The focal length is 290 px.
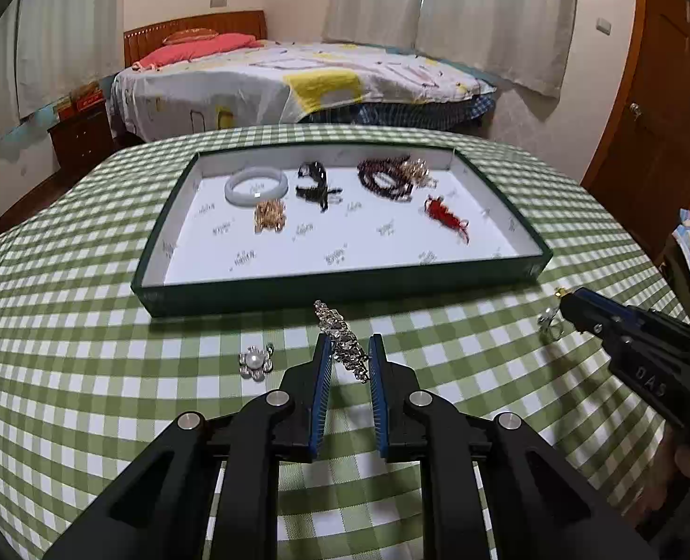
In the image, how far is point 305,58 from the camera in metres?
0.742

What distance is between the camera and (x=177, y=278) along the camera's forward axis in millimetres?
202

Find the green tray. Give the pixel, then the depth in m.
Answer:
(341, 284), 0.181 m

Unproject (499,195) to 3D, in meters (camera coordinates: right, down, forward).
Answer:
(0.166, -0.090, 0.270)

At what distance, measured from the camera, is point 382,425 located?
0.072 metres

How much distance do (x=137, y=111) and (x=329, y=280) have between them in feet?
5.408

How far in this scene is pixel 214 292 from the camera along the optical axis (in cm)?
16.6

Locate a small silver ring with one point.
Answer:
[551,324]

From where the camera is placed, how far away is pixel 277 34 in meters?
1.904

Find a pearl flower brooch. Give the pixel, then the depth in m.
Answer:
[255, 362], 0.160 m

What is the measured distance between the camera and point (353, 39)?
1502 mm

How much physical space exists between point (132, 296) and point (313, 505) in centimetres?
19.7

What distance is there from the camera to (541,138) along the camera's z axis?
125.1cm

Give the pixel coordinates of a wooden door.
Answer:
(670, 87)

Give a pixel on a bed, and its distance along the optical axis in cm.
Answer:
[304,82], 48.3 cm

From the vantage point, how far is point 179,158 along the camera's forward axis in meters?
0.384

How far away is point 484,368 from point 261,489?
16.9cm

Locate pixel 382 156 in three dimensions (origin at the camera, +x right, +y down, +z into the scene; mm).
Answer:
(45, -152, 331)

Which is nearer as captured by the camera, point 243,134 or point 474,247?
point 474,247

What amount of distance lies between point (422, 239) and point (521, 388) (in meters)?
0.153

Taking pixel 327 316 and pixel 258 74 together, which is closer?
pixel 327 316

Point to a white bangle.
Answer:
(255, 185)

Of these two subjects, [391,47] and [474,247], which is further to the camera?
[391,47]
